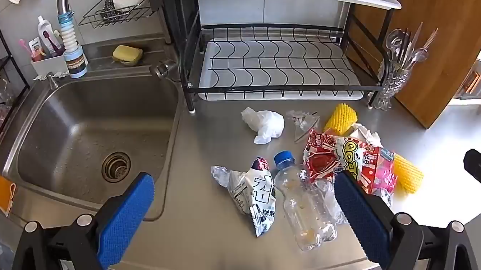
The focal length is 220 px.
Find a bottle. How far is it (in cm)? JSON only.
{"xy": [308, 215], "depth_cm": 31.1}
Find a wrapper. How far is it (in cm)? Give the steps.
Pixel: (252, 191)
Endpoints: (234, 202), (271, 175)
Apparent size = √((271 − 234)² + (202 − 175)²) = 46 px
True size ≈ 7.0 cm
Depth = focal length × true size / apparent size = 220 × 7.0 / 46 = 33.5 cm
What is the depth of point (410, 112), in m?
0.453
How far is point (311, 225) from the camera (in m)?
0.300
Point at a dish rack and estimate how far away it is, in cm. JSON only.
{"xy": [226, 61], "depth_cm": 50.4}
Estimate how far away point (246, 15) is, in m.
0.552
